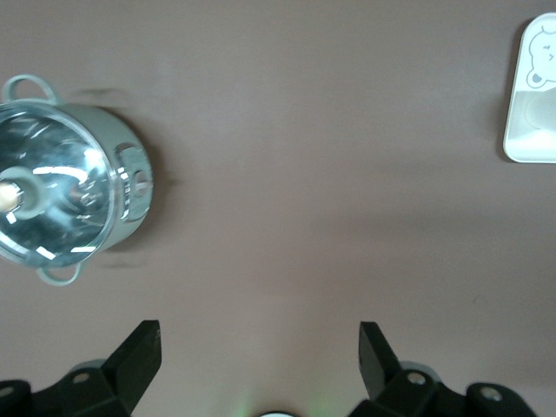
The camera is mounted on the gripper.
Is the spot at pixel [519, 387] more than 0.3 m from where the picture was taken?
yes
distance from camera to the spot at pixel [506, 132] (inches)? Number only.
21.4
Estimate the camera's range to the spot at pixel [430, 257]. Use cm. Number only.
60.9
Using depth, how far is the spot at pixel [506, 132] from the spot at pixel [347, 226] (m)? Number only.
0.300
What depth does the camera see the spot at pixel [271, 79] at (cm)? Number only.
55.4
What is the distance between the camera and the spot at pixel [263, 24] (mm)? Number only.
535
